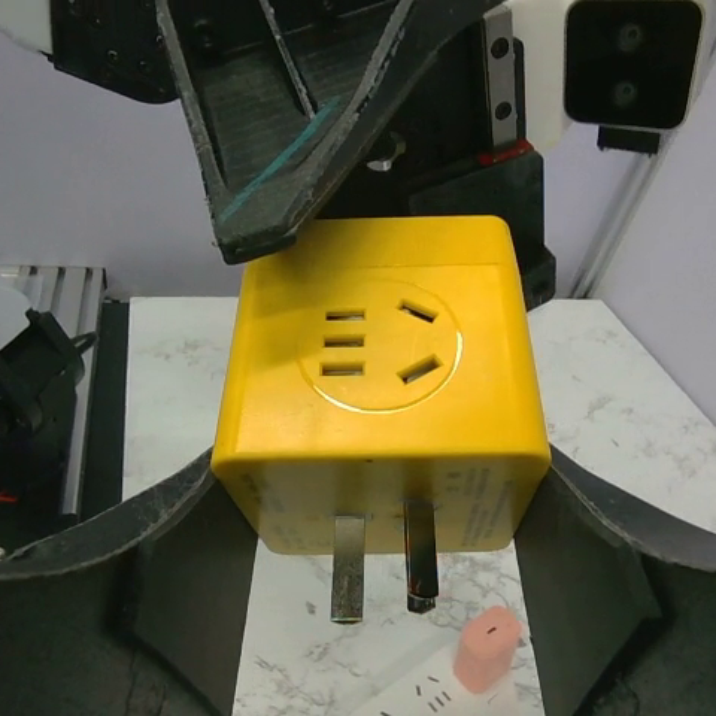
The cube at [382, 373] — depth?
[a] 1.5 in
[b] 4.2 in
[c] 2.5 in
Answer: b
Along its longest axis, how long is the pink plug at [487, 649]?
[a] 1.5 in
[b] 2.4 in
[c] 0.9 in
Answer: b
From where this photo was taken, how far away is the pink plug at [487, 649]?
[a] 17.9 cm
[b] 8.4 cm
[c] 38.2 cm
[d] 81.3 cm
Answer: c
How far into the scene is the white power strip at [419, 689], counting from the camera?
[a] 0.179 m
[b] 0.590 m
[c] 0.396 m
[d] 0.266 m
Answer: c
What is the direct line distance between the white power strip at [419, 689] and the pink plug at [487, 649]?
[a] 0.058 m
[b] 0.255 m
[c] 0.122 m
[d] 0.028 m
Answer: a
